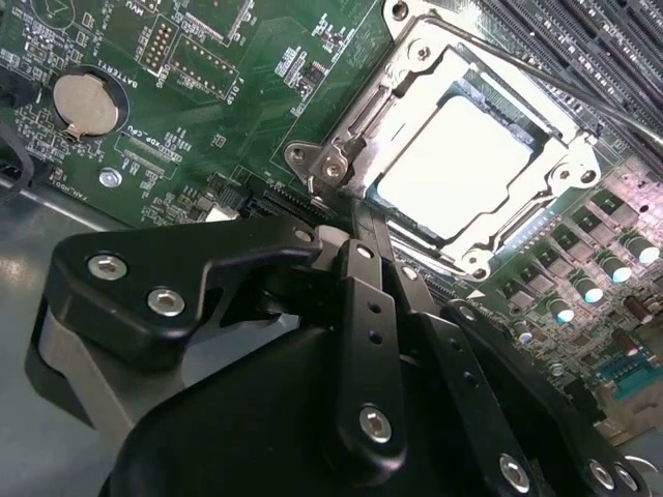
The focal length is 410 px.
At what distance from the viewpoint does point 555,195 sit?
0.511 ft

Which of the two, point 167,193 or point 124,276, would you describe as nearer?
point 124,276

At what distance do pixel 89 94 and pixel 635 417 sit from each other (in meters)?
0.281

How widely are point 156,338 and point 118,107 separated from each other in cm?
10.1

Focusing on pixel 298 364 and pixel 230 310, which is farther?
pixel 230 310

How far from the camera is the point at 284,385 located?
7.1cm

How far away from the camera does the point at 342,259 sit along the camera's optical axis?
11.4cm

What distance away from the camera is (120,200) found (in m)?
0.159

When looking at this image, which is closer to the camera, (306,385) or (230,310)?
(306,385)

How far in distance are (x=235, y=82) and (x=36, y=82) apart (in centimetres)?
6.5

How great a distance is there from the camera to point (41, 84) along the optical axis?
13.4cm

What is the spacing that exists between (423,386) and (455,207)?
0.087 metres

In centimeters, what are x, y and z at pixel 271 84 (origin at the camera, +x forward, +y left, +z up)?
(13.6, 1.9, 5.4)

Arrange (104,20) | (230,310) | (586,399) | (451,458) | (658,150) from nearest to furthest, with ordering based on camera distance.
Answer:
(451,458), (230,310), (104,20), (658,150), (586,399)

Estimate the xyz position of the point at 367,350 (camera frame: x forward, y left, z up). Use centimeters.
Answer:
(7.8, -0.7, -2.0)

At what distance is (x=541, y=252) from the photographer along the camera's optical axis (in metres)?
0.176

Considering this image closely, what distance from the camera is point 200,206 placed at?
15.8 cm

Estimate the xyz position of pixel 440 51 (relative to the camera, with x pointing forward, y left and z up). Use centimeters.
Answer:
(12.6, -3.4, 6.0)

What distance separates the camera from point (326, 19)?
12.6 centimetres

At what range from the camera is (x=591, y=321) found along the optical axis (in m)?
0.201

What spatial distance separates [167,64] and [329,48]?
0.174 feet

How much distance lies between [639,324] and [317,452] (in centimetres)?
20.9

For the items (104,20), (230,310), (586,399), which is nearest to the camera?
(230,310)
